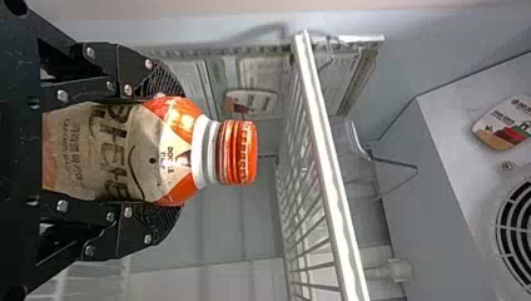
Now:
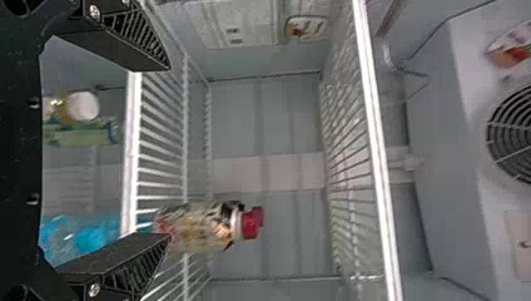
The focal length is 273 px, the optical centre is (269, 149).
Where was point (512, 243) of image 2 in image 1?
out of view
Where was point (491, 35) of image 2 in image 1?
[474, 113]
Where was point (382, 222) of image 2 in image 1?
out of view
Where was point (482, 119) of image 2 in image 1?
[489, 221]
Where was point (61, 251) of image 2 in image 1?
out of view
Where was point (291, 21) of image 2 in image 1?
[229, 95]
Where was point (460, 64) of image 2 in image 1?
[442, 147]
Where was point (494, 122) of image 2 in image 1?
[507, 225]
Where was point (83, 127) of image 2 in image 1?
out of view
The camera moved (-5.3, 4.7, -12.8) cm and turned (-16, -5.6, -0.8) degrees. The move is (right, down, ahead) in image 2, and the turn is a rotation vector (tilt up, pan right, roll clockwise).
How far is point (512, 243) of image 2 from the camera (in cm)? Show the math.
Match in image 1: out of view, so can't triangulate
Depth ≈ 39.1 cm
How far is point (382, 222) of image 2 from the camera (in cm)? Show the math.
Match in image 1: out of view, so can't triangulate
Depth ≈ 28.5 cm
